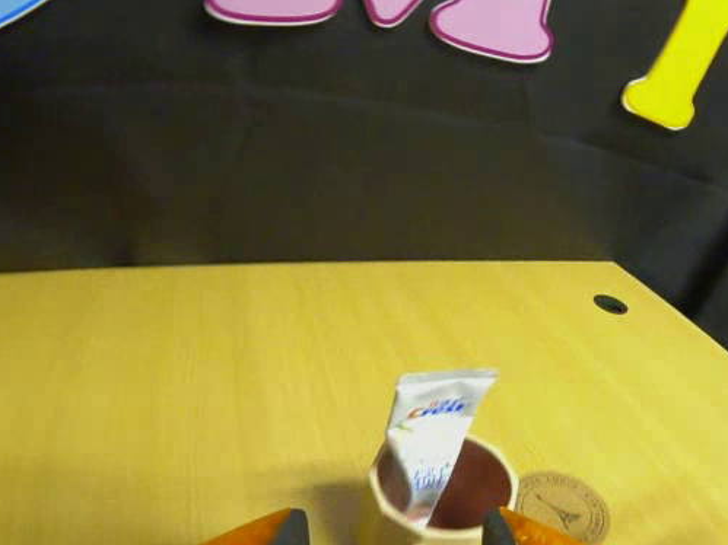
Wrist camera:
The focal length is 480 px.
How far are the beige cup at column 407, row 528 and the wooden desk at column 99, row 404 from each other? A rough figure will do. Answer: 28cm
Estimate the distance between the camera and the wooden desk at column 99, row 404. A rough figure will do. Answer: 33cm
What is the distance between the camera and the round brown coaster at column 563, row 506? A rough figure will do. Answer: 28cm
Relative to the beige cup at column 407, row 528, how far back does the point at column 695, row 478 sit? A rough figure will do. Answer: 13cm
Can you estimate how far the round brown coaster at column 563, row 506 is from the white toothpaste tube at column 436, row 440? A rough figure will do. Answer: 18cm
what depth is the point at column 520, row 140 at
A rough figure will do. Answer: 52cm
